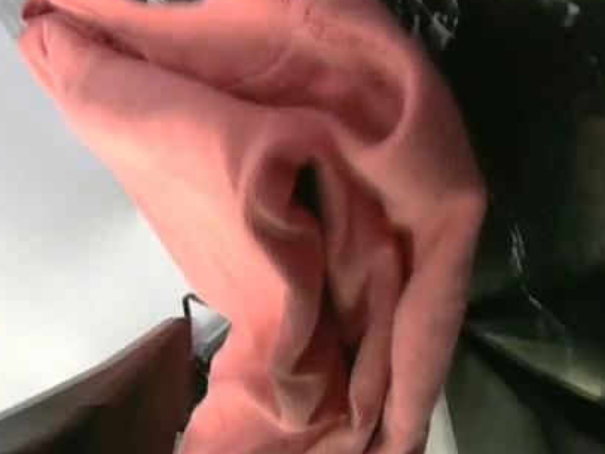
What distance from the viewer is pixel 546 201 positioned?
83 millimetres

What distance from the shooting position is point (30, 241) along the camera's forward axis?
2.619ft

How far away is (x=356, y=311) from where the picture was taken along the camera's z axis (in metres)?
0.10

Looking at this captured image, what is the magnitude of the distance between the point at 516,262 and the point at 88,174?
769mm

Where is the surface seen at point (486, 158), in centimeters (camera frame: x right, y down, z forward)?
(2.8, -1.0, 8.8)

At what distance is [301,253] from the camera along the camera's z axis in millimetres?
96

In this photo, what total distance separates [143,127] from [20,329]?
2.739 feet

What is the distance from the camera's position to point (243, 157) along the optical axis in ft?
0.31

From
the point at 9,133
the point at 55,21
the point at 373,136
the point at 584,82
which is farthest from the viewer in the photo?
the point at 9,133

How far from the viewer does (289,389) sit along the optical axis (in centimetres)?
10.4

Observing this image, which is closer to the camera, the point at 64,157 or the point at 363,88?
the point at 363,88

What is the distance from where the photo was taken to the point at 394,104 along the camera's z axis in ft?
0.27

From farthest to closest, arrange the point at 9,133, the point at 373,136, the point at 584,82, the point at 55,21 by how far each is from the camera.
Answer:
the point at 9,133 > the point at 55,21 > the point at 373,136 > the point at 584,82

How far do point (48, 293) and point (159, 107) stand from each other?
2.666ft

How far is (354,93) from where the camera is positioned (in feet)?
0.29

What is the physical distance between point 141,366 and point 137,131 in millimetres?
57

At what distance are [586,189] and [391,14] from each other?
1.38 inches

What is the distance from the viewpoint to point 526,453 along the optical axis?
0.266 feet

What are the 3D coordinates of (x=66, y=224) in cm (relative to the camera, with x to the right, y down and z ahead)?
(-32.6, -0.4, 81.2)

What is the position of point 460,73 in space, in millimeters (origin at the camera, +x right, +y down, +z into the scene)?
(21, -21, 79)

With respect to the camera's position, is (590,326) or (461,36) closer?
(461,36)

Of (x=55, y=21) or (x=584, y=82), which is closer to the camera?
(x=584, y=82)

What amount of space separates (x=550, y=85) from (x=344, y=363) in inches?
2.52
